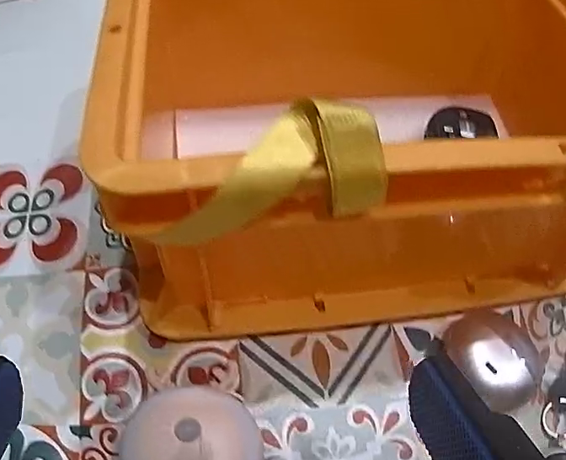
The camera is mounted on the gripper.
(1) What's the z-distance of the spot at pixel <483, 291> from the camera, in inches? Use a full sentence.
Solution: The camera sees the spot at pixel <483, 291> at a depth of 11.8in.
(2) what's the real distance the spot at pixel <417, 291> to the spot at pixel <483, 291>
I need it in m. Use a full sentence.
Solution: In the real scene, the spot at pixel <417, 291> and the spot at pixel <483, 291> are separated by 0.044m, point to point.
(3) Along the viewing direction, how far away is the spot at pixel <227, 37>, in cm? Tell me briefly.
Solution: The depth of the spot at pixel <227, 37> is 32.2cm.
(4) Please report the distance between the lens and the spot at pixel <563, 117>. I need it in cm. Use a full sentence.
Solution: The distance between the lens and the spot at pixel <563, 117> is 30.4cm.
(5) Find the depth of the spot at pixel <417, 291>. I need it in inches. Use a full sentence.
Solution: From the lens, the spot at pixel <417, 291> is about 11.8in away.
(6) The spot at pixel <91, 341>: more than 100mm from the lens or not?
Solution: yes
